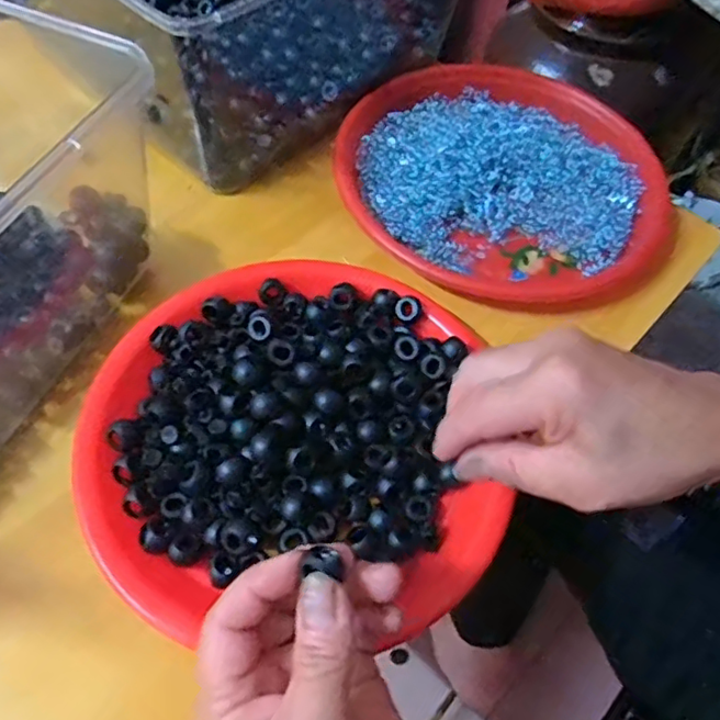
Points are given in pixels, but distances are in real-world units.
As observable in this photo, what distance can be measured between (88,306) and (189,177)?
144 mm

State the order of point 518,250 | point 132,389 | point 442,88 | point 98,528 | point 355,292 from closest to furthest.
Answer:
point 98,528
point 132,389
point 355,292
point 518,250
point 442,88

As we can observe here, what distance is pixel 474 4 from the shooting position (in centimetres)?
112.8

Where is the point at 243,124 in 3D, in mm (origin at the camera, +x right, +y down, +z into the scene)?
(-87, -175, 467)

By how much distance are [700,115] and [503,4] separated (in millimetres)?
383

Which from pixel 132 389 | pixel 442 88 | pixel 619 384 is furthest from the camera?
pixel 442 88

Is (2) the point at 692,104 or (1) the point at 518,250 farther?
(2) the point at 692,104

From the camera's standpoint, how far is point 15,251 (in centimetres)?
40.6

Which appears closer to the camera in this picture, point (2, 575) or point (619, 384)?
point (619, 384)

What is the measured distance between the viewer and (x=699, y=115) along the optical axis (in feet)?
3.453

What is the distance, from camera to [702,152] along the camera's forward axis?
1.098 m

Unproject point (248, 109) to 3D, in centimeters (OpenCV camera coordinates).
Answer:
(-8.3, -18.6, 46.7)

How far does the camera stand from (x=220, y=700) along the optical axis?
225mm

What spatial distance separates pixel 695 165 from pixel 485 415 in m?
1.087

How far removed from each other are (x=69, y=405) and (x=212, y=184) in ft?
0.631

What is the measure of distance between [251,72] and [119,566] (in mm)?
357

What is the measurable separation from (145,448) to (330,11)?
363 mm

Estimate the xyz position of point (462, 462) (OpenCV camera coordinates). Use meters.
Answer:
(0.046, 0.046, 0.283)

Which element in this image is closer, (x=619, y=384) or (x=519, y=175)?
(x=619, y=384)

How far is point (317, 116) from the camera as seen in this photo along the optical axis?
48.8 centimetres

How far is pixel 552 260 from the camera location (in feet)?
1.463

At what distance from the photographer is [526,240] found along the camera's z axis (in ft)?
1.492

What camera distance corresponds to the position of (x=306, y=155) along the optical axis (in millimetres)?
486
